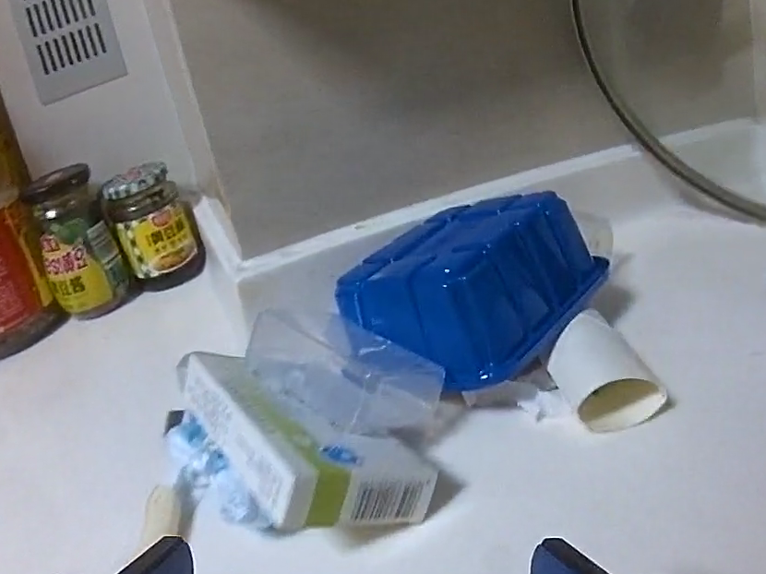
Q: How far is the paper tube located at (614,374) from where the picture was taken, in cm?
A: 30.6 centimetres
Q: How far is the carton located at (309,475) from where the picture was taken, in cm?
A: 25.6 centimetres
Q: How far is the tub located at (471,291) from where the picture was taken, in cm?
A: 31.9 centimetres
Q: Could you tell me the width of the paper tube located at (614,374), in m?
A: 0.061 metres
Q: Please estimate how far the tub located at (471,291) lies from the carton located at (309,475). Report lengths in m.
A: 0.122 metres
